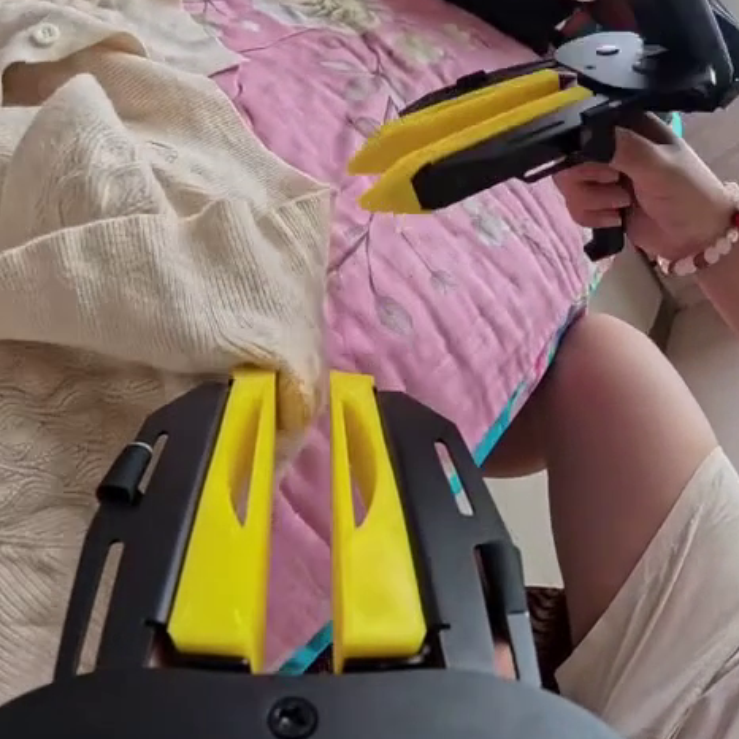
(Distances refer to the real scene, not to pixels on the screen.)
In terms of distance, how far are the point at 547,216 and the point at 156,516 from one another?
0.455m

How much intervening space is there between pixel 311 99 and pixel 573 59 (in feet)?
0.726

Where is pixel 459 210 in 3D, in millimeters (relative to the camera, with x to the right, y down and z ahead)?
(78, -134, 362)

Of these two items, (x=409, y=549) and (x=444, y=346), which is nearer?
(x=409, y=549)

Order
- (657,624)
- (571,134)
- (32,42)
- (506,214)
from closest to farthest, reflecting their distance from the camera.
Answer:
(571,134) < (32,42) < (657,624) < (506,214)

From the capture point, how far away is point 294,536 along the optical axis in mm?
231

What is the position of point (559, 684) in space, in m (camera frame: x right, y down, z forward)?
(0.192, 0.298, 0.348)

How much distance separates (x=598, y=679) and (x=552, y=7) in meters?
0.821

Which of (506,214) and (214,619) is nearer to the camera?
(214,619)

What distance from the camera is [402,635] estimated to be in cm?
6.2

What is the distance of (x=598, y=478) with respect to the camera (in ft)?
1.297

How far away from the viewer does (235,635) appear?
0.193ft

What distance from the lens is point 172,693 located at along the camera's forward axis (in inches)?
1.76

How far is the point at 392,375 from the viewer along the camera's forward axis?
0.284m

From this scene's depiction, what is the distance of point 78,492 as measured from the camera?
0.552 ft

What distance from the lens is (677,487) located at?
0.339 metres

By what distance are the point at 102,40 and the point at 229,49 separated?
140 millimetres

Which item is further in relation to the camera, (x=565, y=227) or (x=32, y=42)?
(x=565, y=227)

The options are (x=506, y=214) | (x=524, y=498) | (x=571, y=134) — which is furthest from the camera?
(x=524, y=498)

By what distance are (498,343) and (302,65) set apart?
0.291 metres

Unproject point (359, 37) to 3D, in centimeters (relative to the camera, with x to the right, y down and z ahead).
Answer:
(-0.1, -33.8, 38.2)

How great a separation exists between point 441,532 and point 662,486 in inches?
14.70

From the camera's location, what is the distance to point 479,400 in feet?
1.065
